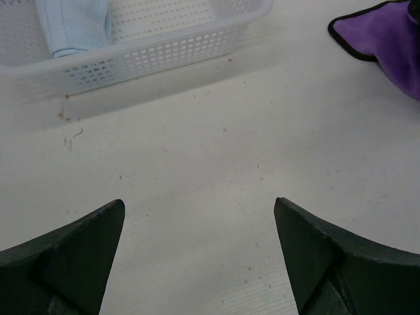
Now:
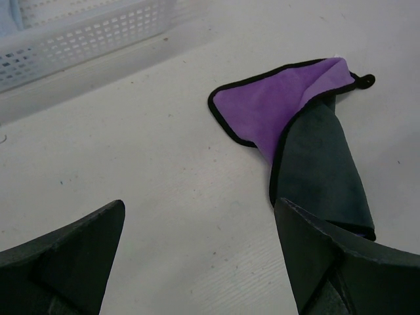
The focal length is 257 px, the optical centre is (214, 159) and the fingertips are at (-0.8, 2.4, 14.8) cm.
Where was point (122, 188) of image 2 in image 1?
[171, 191]
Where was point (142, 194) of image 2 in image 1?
[188, 200]
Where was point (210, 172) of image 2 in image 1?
[256, 189]
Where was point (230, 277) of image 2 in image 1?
[261, 295]
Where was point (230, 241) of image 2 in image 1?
[267, 260]
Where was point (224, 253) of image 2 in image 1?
[259, 271]
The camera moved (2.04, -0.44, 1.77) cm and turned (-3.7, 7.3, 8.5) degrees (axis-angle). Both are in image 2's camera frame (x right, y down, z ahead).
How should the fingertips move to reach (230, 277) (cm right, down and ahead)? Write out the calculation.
In image 1: (261, 295)
Lens distortion: small, but the parallax is too slight for a reliable depth
Estimated depth ~ 30.4 cm
Right of the camera = (x - centre x) * depth / focal length = (230 - 214) * 30.4 / 257 = 1.9 cm
Down from the camera = (y - centre y) * depth / focal length = (277 - 159) * 30.4 / 257 = 14.0 cm
Offset = (right, down, depth) - fingertips = (1.9, 14.0, 30.4) - (-0.8, 2.4, 14.8) = (2.7, 11.6, 15.6) cm
If I closed now, would that point be between the fingertips? no
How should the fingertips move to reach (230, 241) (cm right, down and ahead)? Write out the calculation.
In image 1: (267, 260)
Lens distortion: small
Without the rotation = (267, 260) rotated by (3.7, -7.3, -8.5) degrees = (245, 233)
Shift in x = 245 - 230 = 15 px
Pixels from centre = 245 - 214 = 31 px
Depth = (focal length * move right - pixels from centre * move ahead) / shift = (257 * 2.04 - 31 * 1.77) / 15 = (524.28 - 54.87) / 15 = 469.41 / 15 = 31.3 cm
Right of the camera = (x - centre x) * depth / focal length = (230 - 214) * 31.3 / 257 = 1.9 cm
Down from the camera = (y - centre y) * depth / focal length = (241 - 159) * 31.3 / 257 = 10.0 cm
Offset = (right, down, depth) - fingertips = (1.9, 10.0, 31.3) - (-0.8, 2.4, 14.8) = (2.7, 7.6, 16.5) cm
If I closed now, would that point be between the fingertips? no
